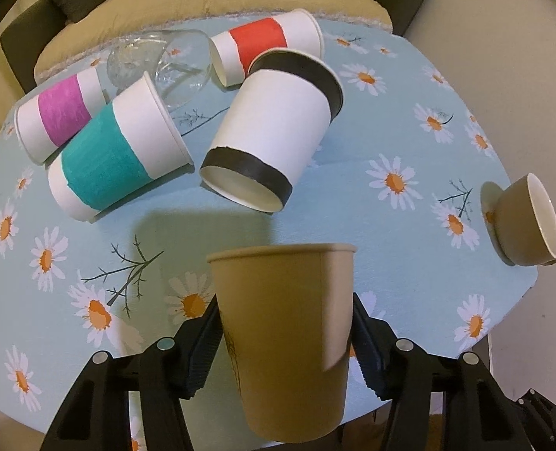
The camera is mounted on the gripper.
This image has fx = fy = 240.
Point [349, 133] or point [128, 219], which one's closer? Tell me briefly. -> point [128, 219]
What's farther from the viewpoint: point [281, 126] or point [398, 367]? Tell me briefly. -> Farther: point [281, 126]
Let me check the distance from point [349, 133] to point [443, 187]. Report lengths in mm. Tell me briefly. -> Straight line: 108 mm.
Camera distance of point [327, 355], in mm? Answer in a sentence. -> The depth is 78 mm.
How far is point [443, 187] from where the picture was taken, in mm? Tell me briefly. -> About 193 mm from the camera.
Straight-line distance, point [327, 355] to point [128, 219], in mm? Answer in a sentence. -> I get 153 mm.
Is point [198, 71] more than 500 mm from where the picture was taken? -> nope
